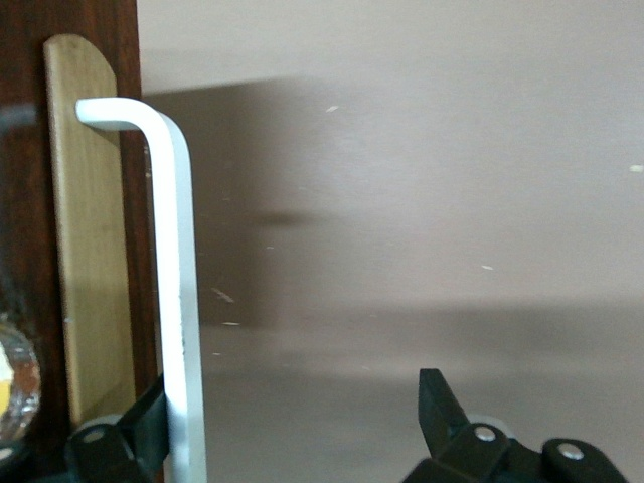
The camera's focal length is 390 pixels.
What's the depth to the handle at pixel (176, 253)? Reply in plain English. Maybe 118 mm.
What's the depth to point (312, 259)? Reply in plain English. Maybe 270 mm.
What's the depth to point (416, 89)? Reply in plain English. Maybe 249 mm.
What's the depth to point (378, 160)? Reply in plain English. Maybe 257 mm.
